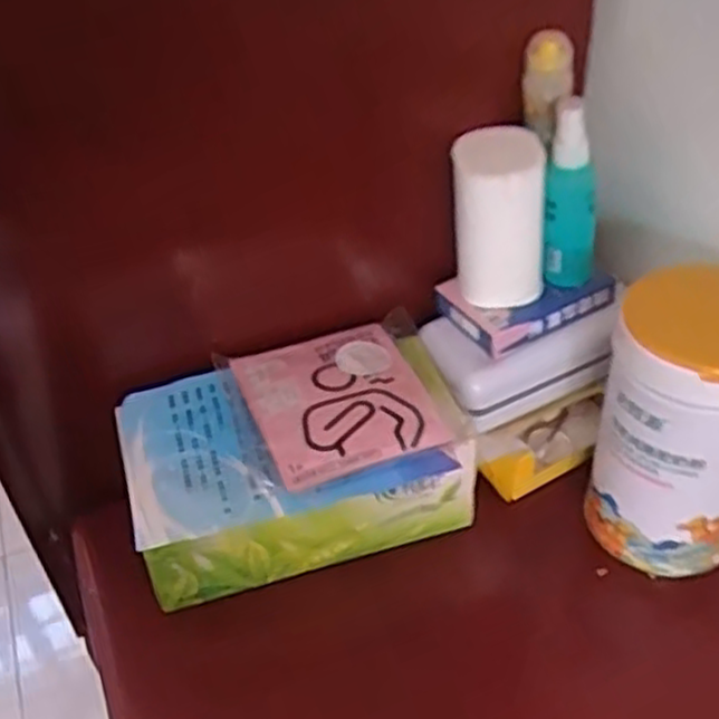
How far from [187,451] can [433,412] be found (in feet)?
0.543

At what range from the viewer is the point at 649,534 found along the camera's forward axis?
1.906ft

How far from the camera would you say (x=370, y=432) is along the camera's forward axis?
1.850 ft

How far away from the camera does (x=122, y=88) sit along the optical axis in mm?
611

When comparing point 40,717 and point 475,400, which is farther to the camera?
point 40,717

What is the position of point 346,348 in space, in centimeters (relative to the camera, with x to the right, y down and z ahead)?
(-0.9, -0.7, 62.1)

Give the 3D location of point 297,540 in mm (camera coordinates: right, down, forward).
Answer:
(-42, 123, 586)

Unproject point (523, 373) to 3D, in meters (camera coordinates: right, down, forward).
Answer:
(0.118, 0.010, 0.632)

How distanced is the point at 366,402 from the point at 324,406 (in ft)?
0.093

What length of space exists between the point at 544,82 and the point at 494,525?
0.375 m

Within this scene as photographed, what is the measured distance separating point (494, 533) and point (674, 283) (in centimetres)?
31.8

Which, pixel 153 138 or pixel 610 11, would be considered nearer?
pixel 610 11

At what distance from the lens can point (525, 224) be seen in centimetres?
60.3

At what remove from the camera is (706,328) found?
54.4cm

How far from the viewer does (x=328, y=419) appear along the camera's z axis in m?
0.572

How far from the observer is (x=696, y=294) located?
53.6cm

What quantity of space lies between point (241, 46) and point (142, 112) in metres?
0.217

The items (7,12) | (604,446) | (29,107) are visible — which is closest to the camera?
(7,12)

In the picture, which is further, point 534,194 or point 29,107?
point 29,107

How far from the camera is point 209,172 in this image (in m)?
0.719

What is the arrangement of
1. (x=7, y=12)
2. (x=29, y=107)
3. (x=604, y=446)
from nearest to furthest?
(x=7, y=12), (x=604, y=446), (x=29, y=107)

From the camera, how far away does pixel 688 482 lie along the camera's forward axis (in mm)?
539

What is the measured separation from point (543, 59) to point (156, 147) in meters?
0.319
